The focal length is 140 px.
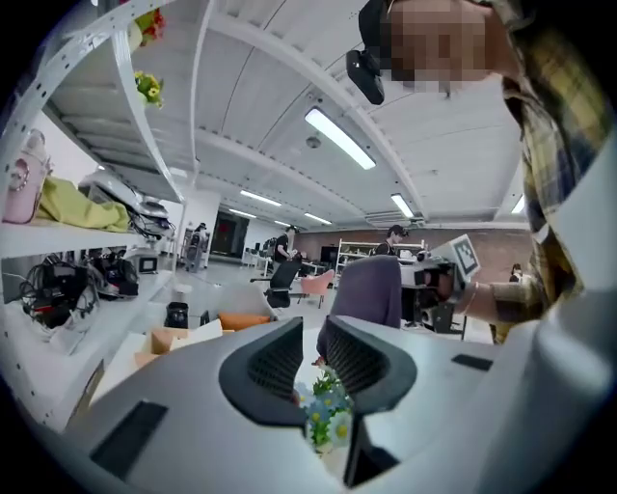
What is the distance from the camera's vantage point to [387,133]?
1608mm

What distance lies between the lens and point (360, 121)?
1348 millimetres

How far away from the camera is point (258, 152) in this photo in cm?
251.7

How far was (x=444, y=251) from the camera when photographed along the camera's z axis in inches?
7.69

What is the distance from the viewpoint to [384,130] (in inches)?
62.01

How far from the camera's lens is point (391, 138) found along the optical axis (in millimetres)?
1664

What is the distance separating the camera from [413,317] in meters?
0.217

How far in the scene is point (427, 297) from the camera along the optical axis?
0.203 m
